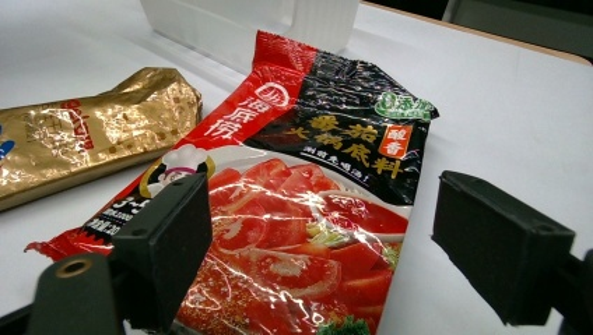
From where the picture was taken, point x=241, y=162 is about 15.9 centimetres away.
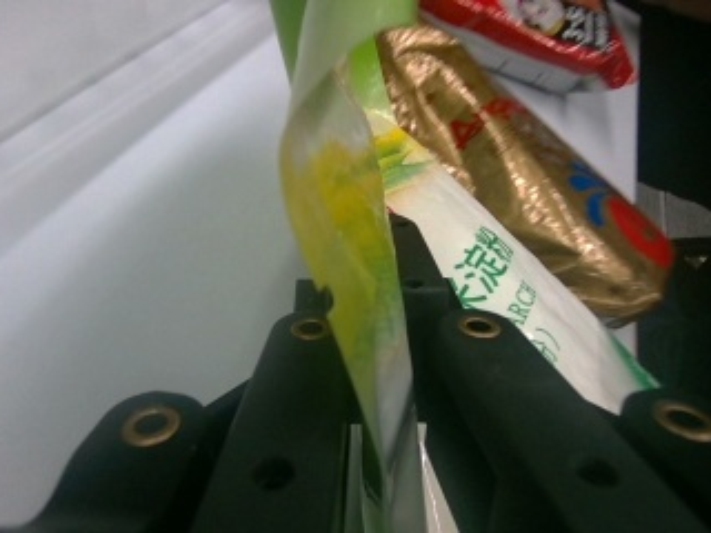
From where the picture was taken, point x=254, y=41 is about 23.8 centimetres away.
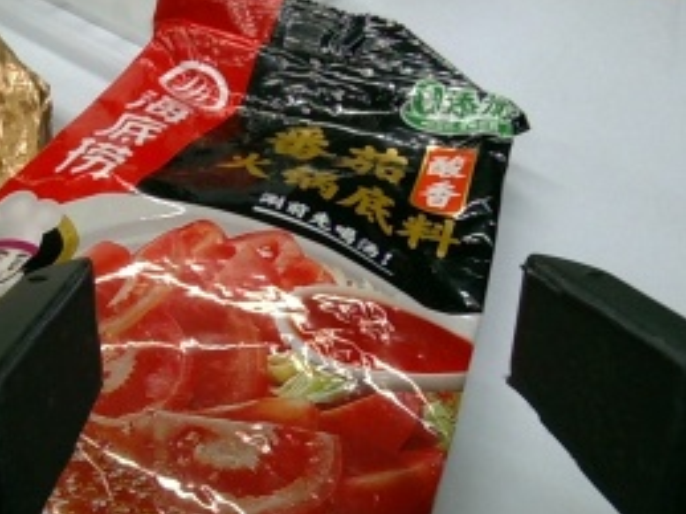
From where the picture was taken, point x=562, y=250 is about 21.7 centimetres away.
